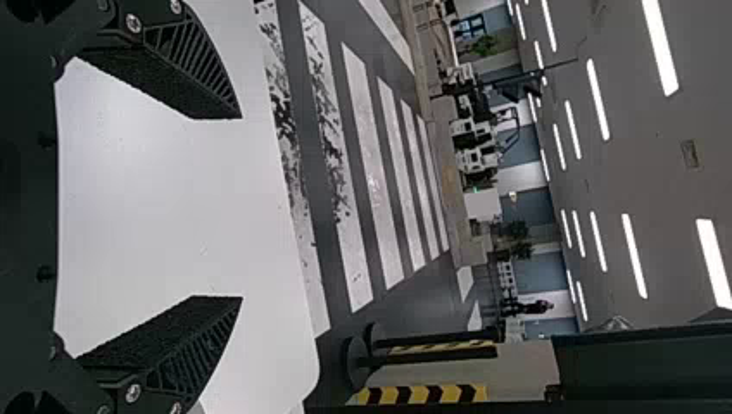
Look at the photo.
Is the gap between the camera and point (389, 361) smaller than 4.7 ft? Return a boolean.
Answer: False
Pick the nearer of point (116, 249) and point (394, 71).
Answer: point (116, 249)
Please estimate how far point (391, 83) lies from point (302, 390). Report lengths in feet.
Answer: 15.1
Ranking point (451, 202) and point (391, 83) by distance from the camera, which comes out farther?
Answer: point (451, 202)
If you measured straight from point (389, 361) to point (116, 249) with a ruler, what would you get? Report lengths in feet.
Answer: 7.0
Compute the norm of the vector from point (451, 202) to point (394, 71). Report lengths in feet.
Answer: 9.8
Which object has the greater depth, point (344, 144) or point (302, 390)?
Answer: point (344, 144)
